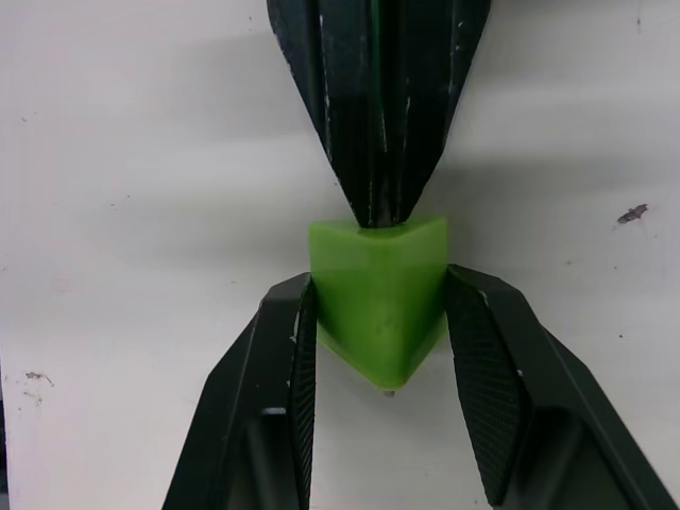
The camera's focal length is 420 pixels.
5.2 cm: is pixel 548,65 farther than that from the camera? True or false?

True

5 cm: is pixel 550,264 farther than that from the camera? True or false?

True

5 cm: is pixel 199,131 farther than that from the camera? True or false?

True

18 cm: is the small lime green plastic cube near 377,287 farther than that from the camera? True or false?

False

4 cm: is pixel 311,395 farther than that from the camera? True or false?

True

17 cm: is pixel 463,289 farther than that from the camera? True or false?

False

